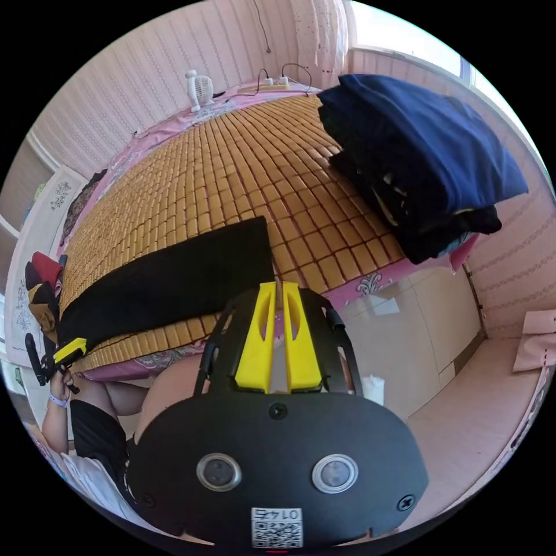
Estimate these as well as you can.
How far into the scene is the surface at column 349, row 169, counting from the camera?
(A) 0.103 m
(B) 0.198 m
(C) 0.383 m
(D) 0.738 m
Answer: B
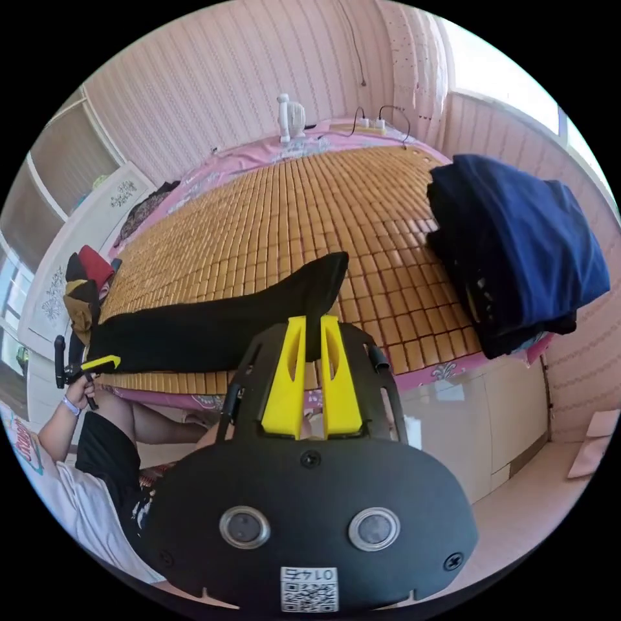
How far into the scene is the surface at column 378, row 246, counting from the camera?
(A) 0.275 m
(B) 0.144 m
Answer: A
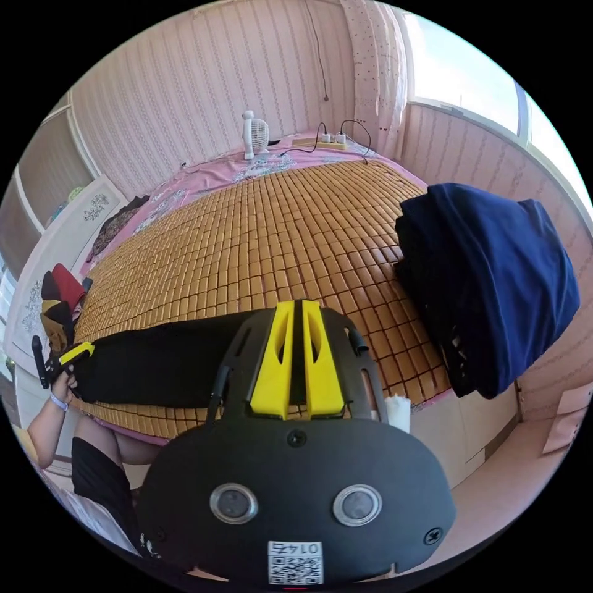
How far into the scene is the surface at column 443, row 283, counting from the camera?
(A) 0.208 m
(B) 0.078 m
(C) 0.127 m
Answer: C
